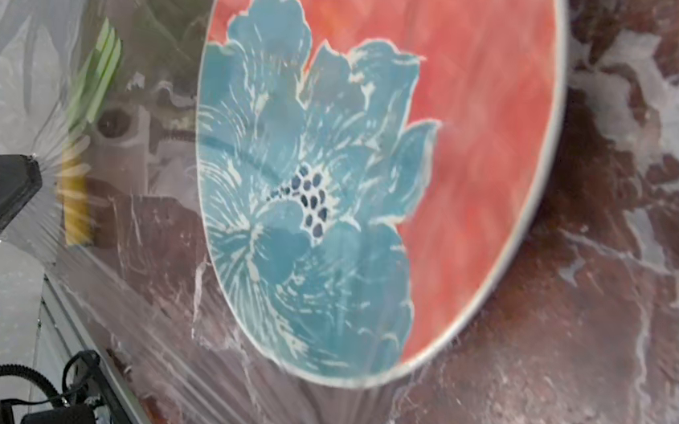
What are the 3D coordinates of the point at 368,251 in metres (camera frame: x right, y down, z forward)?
(0.011, 0.014, 0.219)

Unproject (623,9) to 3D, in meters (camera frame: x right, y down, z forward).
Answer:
(0.083, -0.056, 0.157)

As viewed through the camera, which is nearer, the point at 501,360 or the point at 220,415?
the point at 501,360

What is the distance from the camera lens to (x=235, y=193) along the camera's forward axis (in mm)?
286

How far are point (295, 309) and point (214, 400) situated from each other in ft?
0.441

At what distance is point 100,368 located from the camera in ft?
1.682

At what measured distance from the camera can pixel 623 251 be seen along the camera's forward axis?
6.25 inches

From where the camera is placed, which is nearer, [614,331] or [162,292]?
[614,331]

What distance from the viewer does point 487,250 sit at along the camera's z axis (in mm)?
166

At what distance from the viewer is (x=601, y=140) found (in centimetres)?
16.3

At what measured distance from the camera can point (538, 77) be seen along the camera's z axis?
152mm

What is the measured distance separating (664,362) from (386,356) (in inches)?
3.33

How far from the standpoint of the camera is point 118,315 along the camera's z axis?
0.486m

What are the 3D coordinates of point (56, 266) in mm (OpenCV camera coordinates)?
(-350, 60, 667)

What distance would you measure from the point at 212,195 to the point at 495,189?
0.172m

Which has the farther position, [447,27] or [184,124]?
[184,124]

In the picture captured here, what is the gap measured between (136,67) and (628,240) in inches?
17.13

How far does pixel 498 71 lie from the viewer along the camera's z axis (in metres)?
0.169

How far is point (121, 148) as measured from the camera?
1.631 ft

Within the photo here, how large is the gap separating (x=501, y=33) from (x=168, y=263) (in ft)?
1.024

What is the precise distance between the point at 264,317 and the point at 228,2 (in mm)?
157

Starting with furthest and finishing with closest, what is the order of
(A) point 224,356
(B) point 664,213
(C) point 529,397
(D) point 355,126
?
(A) point 224,356 > (D) point 355,126 > (C) point 529,397 > (B) point 664,213

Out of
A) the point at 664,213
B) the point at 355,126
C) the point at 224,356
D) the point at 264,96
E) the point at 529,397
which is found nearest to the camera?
the point at 664,213
